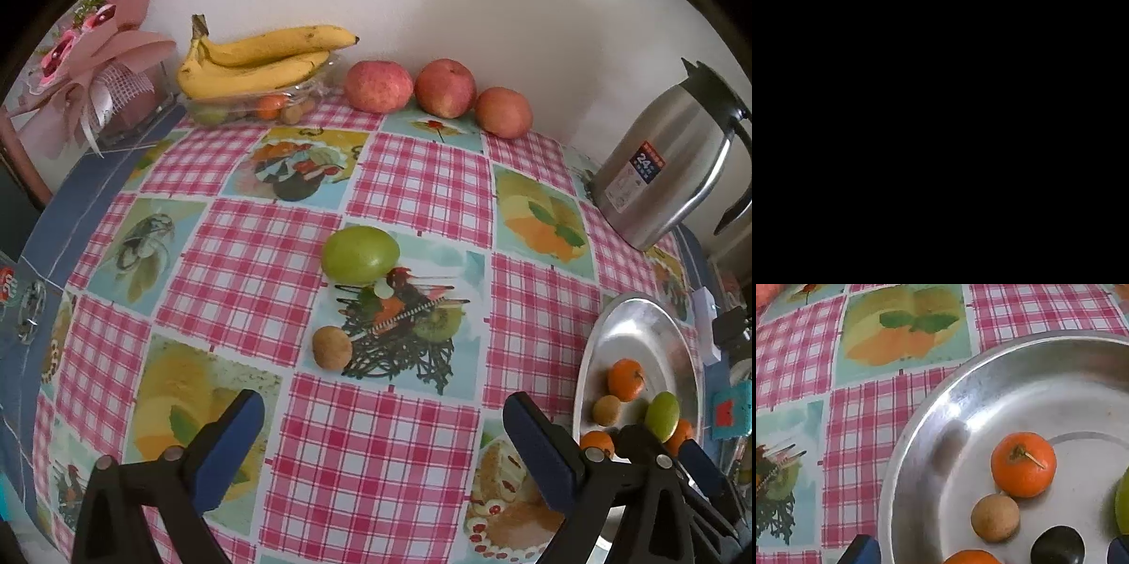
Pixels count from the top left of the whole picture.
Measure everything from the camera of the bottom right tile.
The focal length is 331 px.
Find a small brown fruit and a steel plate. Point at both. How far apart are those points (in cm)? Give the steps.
Small brown fruit: pixel (995, 516), depth: about 17.1 cm
Steel plate: pixel (1101, 371), depth: about 21.3 cm
Difference across the image: about 11.5 cm
Depth difference = 21.3 - 17.1 = 4.2 cm
Total distance = sqrt(difference across the image^2 + depth difference^2) = sqrt(11.5^2 + 4.2^2) = 12.2 cm
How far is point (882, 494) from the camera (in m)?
0.168
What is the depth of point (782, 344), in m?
0.267
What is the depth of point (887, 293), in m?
0.282
